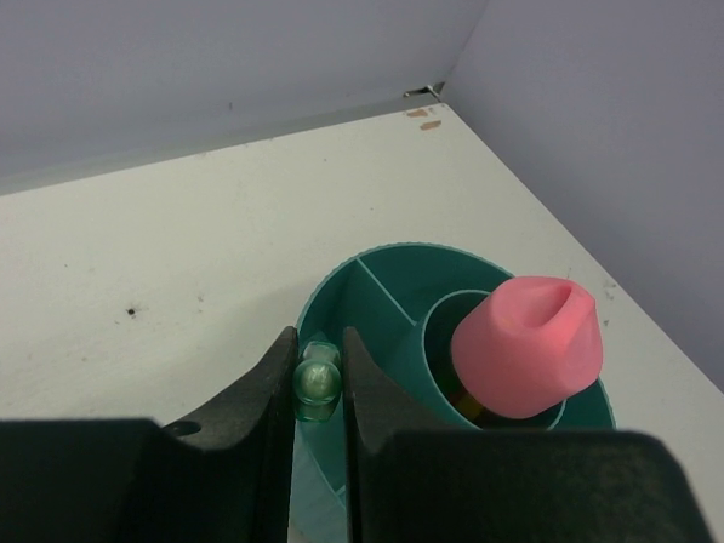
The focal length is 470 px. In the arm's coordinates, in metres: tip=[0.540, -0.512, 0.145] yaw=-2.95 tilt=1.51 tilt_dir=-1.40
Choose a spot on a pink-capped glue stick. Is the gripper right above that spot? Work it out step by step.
Pink-capped glue stick: at (525, 349)
Where the gripper would land: (258, 476)
Offset right in the image ≈ 0.058 m
Offset up in the image ≈ 0.000 m
Image right, in the arm's axes = (cos(yaw), sin(yaw)) = (cos(-2.95), sin(-2.95)) = (-0.982, -0.190)
Image up, in the arm's axes = (-sin(yaw), cos(yaw)) = (0.190, -0.982)
Move = offset right × image right + offset up × image up = 0.058 × (-0.982, -0.190) + 0.000 × (0.190, -0.982) = (-0.057, -0.011) m
Target = tip + move = (0.540, -0.512) + (-0.057, -0.011) = (0.483, -0.523) m
Distance to move = √((-0.057)² + (-0.011)²) = 0.058 m
Lined up (within 0.02 m)? 0.058 ≥ 0.02, so no
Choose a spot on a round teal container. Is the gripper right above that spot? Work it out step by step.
Round teal container: at (372, 301)
Where the gripper would land: (258, 476)
Offset right in the image ≈ 0.032 m
Offset up in the image ≈ 0.053 m
Image right, in the arm's axes = (cos(yaw), sin(yaw)) = (cos(-2.95), sin(-2.95)) = (-0.982, -0.190)
Image up, in the arm's axes = (-sin(yaw), cos(yaw)) = (0.190, -0.982)
Move = offset right × image right + offset up × image up = 0.032 × (-0.982, -0.190) + 0.053 × (0.190, -0.982) = (-0.021, -0.058) m
Target = tip + move = (0.540, -0.512) + (-0.021, -0.058) = (0.519, -0.570) m
Distance to move = √((-0.021)² + (-0.058)²) = 0.062 m
Lined up (within 0.02 m)? 0.062 ≥ 0.02, so no
